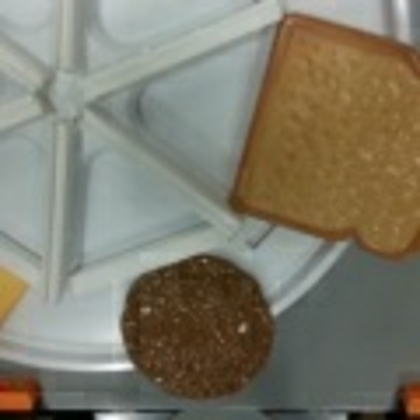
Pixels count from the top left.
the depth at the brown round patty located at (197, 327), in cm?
25.4 cm.
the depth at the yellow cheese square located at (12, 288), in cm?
24.9 cm.
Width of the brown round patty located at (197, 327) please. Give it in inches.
2.8 in.
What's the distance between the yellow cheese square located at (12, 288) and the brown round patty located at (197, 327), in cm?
8.8 cm.
